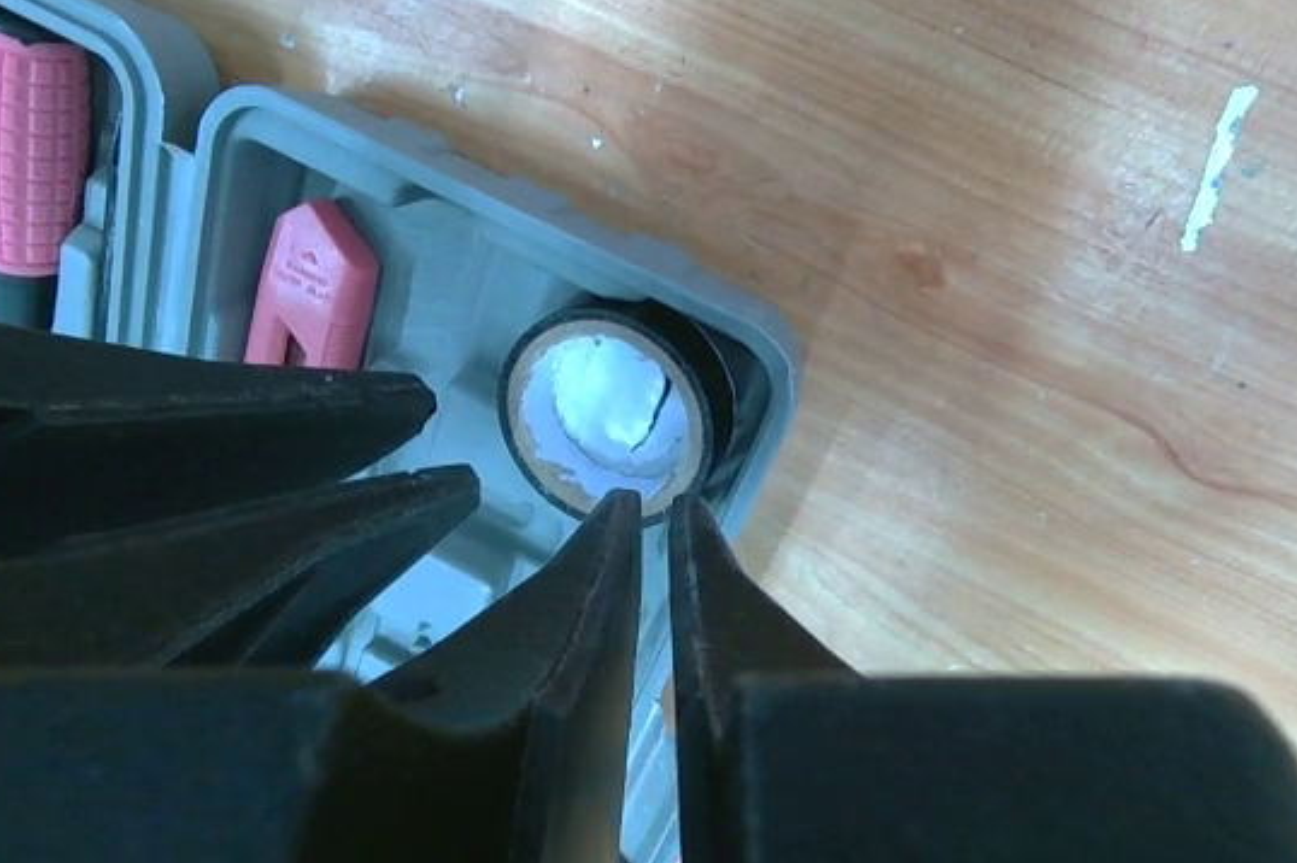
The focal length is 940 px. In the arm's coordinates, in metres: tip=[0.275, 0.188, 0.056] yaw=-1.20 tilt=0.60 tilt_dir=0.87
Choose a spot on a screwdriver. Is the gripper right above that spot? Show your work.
Screwdriver: pixel (22, 121)
Going straight down, the gripper lands at: (688, 473)
Error right in the image ≈ -0.141 m
Error up in the image ≈ 0.057 m
Image right, in the arm's axes = (cos(yaw), sin(yaw)) = (cos(-1.20), sin(-1.20)) = (0.362, -0.932)
Image up, in the arm's axes = (-sin(yaw), cos(yaw)) = (0.932, 0.362)
Move = error right × image right + error up × image up = -0.141 × (0.362, -0.932) + 0.057 × (0.932, 0.362) = (0.002, 0.152) m
Goal = tip + move = (0.275, 0.188) + (0.002, 0.152) = (0.277, 0.340) m
Distance to move = √(0.002² + 0.152²) = 0.152 m
Lined up (within 0.02 m)? 0.152 ≥ 0.02, so no
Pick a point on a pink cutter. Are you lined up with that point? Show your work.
Pink cutter: pixel (319, 280)
Going straight down, the gripper lands at: (688, 473)
Error right in the image ≈ -0.081 m
Error up in the image ≈ 0.027 m
Image right, in the arm's axes = (cos(yaw), sin(yaw)) = (cos(-1.20), sin(-1.20)) = (0.362, -0.932)
Image up, in the arm's axes = (-sin(yaw), cos(yaw)) = (0.932, 0.362)
Move = error right × image right + error up × image up = -0.081 × (0.362, -0.932) + 0.027 × (0.932, 0.362) = (-0.004, 0.085) m
Goal = tip + move = (0.275, 0.188) + (-0.004, 0.085) = (0.271, 0.273) m
Distance to move = √((-0.004)² + 0.085²) = 0.085 m
Lined up (within 0.02 m)? 0.085 ≥ 0.02, so no
